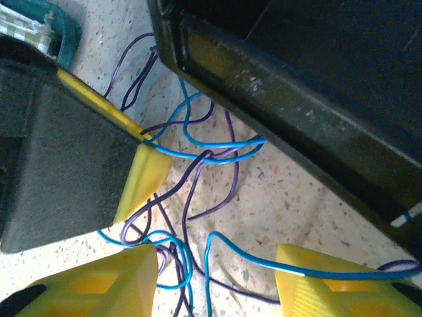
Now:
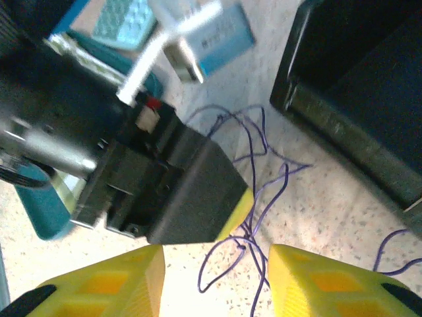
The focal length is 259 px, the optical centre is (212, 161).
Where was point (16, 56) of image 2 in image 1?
moved
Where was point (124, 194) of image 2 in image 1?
moved
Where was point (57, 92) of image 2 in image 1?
moved
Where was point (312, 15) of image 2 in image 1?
out of view
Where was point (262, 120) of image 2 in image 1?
hidden
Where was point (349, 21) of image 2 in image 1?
out of view
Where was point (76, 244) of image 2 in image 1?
hidden
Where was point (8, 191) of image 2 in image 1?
out of view
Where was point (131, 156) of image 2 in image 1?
moved
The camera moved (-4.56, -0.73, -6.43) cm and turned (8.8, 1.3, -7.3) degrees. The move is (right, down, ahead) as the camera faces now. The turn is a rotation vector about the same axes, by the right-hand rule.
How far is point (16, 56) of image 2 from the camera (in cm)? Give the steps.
Same point in image 1: it moved, so can't triangulate
Depth ≈ 11.4 cm
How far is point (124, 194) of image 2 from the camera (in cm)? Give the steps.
Same point in image 1: it moved, so can't triangulate
Depth ≈ 11.9 cm
